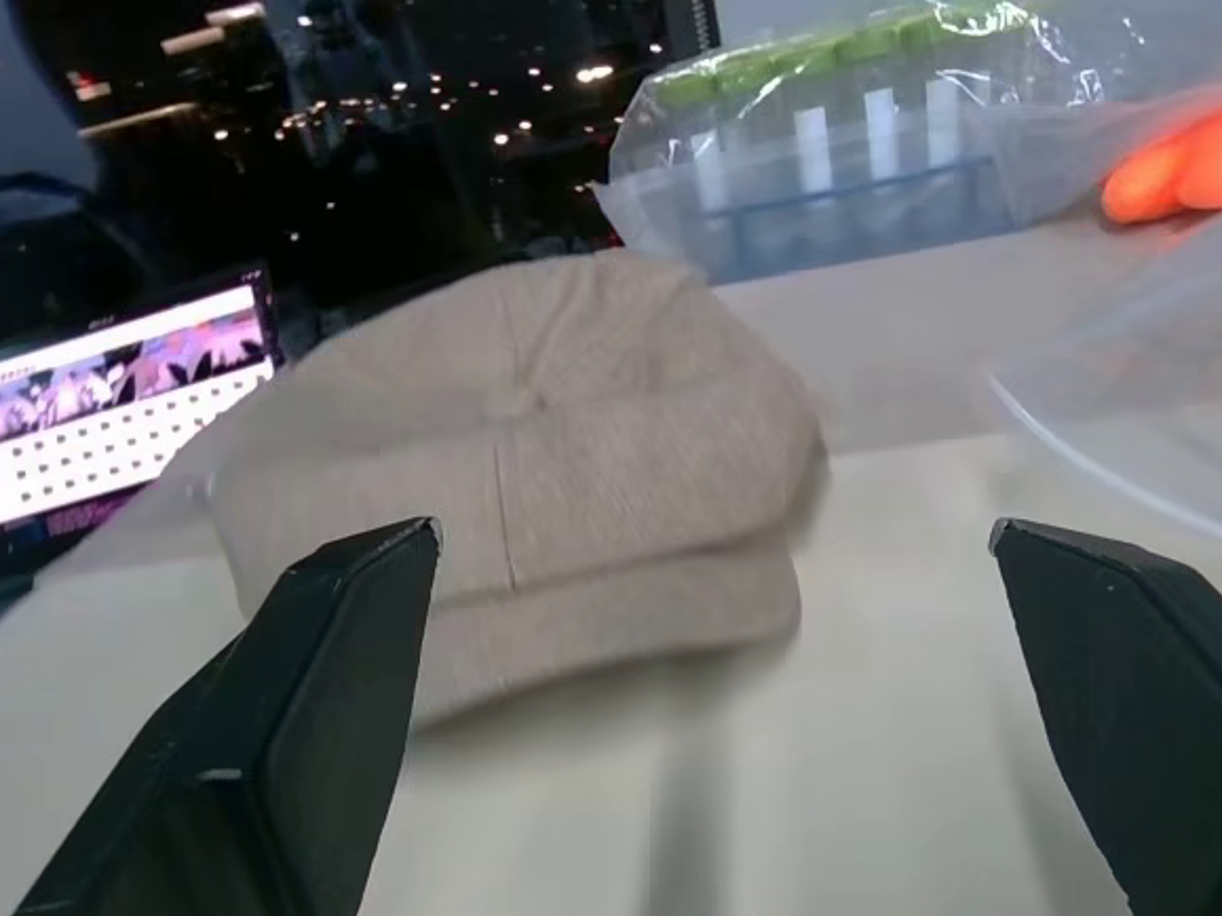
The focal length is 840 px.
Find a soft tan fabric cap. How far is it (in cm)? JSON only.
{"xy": [604, 444], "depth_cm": 23.0}
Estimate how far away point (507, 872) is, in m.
0.175
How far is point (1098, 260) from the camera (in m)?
0.399
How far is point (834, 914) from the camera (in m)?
0.151
